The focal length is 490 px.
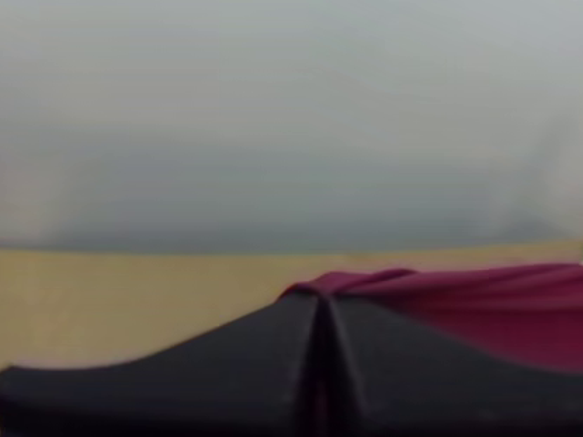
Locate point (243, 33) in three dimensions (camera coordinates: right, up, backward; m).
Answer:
(-0.056, 0.207, -0.515)

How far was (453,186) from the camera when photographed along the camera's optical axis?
2.505ft

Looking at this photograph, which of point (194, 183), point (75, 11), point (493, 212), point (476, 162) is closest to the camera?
point (75, 11)

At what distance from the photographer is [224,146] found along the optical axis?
23.91 inches

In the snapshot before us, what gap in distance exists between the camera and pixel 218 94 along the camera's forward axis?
21.99 inches

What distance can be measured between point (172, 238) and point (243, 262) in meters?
0.11

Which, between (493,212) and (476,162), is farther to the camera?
(493,212)

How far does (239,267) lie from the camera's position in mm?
684

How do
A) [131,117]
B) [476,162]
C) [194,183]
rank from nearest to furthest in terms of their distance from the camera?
1. [131,117]
2. [194,183]
3. [476,162]

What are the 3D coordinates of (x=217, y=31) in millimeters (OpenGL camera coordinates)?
(-85, 206, -506)

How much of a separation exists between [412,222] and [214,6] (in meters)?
0.48

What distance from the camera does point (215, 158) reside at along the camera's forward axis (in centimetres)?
61.4

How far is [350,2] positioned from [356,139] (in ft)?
0.64

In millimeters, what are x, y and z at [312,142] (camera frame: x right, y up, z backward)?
(28, 101, -639)

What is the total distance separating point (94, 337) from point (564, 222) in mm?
926

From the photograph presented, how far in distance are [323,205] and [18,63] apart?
0.46 m

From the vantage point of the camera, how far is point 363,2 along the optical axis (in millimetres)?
524

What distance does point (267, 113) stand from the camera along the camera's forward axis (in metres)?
0.59

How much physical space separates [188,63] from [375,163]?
308 millimetres

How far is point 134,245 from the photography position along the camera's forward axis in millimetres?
668

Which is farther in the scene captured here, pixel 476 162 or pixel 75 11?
pixel 476 162

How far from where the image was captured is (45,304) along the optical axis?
553mm
